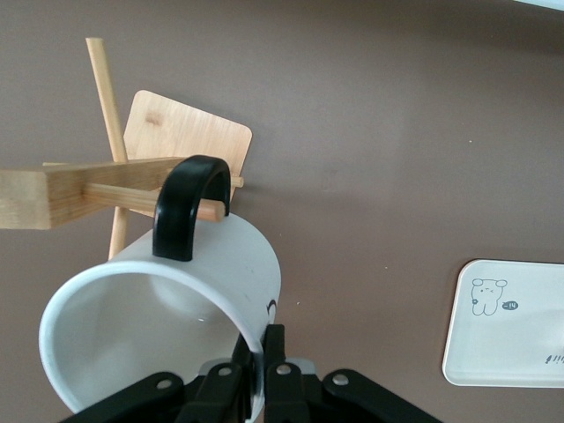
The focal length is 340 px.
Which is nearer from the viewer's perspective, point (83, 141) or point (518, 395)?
point (83, 141)

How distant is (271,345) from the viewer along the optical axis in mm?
139

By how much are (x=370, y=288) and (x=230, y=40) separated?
40.6 cm

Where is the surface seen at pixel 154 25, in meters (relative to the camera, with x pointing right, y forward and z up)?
(-0.167, 0.435, 0.243)

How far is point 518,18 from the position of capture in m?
0.470

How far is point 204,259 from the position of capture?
141 millimetres

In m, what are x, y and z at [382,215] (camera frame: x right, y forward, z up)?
(0.144, 0.506, 0.000)

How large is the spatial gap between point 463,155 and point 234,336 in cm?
44.1

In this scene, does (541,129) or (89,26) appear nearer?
(89,26)

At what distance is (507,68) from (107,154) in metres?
0.572

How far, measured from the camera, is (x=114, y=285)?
0.175m

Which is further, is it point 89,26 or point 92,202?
point 89,26

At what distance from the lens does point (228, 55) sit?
0.448m

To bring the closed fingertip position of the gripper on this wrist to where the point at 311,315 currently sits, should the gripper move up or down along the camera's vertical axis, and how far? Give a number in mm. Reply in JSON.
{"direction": "down", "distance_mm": 91}

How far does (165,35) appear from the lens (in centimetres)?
43.8

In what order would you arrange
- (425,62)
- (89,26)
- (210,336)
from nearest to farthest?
(210,336)
(89,26)
(425,62)

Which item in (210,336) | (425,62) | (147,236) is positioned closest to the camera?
(147,236)

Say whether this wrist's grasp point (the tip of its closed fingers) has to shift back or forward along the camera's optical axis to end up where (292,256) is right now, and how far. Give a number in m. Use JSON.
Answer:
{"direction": "forward", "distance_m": 0.341}

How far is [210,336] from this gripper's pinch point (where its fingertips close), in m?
0.065

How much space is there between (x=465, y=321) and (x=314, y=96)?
0.426 m

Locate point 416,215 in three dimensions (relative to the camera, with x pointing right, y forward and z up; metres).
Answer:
(0.197, 0.510, 0.000)

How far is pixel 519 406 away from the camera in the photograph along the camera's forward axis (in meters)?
0.589

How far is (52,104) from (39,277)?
241 millimetres

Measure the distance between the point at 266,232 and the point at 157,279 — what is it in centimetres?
28.9

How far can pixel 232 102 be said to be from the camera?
0.460 meters

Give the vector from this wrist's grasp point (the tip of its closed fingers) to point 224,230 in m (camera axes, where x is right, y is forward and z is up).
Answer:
(-0.020, 0.007, 0.055)

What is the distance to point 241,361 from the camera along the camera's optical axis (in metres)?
0.127
